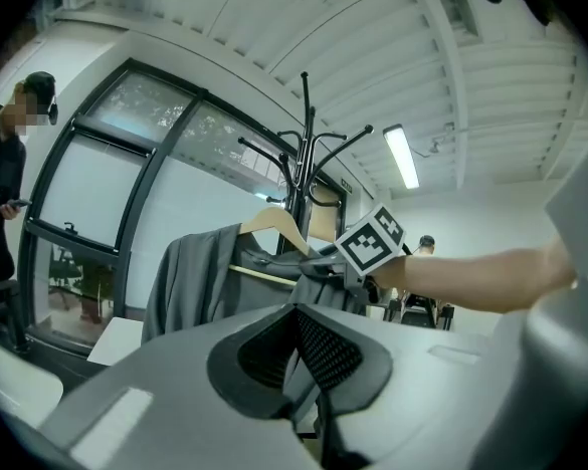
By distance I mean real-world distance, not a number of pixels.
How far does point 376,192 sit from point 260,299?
10.192 ft

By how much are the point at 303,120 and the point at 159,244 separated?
181.0 cm

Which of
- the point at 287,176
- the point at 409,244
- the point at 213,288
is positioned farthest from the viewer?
the point at 409,244

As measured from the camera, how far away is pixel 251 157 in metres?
1.484

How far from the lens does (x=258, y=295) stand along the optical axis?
298 mm

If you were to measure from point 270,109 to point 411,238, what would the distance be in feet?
9.162

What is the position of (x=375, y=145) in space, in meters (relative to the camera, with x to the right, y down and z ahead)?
(1.109, -1.236, 1.741)

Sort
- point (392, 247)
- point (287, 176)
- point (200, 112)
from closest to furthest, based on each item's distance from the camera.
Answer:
point (392, 247) → point (287, 176) → point (200, 112)

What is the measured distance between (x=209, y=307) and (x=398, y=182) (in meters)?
3.160

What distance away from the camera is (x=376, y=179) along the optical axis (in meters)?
2.466

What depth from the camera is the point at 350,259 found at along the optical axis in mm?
201

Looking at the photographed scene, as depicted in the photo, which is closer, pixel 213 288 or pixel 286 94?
pixel 213 288

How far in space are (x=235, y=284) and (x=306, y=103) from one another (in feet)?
1.749

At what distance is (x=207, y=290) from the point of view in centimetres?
27.0

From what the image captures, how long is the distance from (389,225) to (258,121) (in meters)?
1.854

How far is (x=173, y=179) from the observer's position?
3.259 feet

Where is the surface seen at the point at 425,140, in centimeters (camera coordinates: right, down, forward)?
(167.3, -121.7, 136.5)

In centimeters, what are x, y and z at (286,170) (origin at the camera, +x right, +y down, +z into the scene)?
(-1.5, -13.4, 29.9)

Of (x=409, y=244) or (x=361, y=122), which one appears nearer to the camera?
(x=361, y=122)

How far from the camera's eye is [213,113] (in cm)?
118.4

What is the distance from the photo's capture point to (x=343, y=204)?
8.305 feet

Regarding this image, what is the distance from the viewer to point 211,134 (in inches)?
46.94
